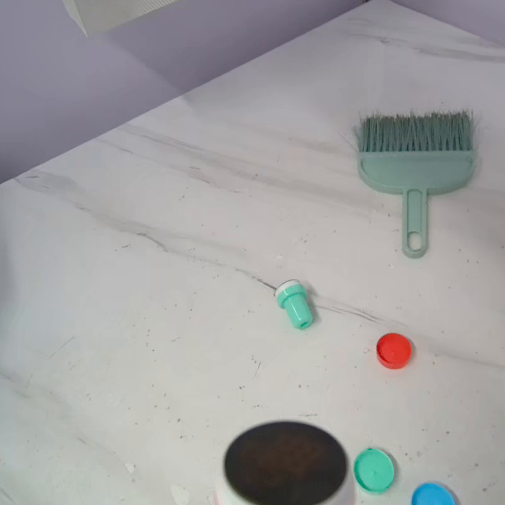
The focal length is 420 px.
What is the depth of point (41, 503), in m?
0.311
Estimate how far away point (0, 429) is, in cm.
35.1
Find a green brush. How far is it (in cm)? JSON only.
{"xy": [415, 150], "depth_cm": 45.2}
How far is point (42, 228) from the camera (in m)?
0.495
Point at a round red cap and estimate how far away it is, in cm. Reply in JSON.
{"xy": [394, 349], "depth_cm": 33.2}
